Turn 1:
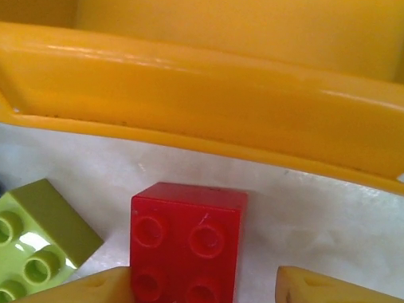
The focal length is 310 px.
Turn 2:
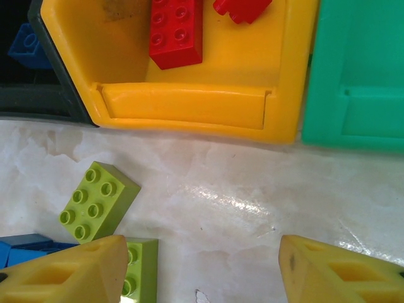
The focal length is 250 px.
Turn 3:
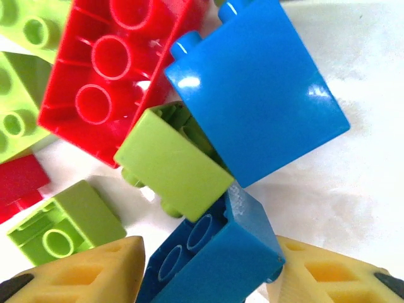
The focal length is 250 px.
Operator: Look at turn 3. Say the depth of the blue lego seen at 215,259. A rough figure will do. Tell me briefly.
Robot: Somewhere near 7 centimetres.
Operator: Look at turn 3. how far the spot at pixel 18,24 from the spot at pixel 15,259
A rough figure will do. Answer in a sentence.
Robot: It's about 12 centimetres.
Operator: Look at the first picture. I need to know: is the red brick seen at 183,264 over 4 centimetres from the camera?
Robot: Yes.
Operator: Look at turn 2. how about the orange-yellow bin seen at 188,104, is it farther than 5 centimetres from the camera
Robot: Yes.
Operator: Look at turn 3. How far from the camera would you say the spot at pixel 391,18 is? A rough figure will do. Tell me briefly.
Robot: Close to 8 centimetres.
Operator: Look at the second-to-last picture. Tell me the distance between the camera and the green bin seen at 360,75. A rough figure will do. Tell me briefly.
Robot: 14 centimetres, roughly.
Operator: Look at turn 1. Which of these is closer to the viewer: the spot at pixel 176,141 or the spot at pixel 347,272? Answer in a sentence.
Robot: It looks like the spot at pixel 176,141 is nearer.
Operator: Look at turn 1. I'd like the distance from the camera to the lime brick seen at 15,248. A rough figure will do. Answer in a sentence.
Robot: It's 9 centimetres away.
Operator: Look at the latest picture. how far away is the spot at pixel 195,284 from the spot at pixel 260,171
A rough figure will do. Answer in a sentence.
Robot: The distance is about 4 centimetres.
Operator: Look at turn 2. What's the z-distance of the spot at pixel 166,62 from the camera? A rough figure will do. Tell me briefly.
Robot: Close to 17 centimetres.
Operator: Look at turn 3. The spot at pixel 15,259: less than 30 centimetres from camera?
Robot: Yes.
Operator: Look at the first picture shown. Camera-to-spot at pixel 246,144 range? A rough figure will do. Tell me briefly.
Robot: Roughly 7 centimetres.
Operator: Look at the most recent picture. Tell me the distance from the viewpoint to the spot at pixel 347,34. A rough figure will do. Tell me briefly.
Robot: Roughly 8 centimetres.
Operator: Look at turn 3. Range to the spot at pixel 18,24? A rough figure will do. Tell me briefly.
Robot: 8 centimetres, roughly.
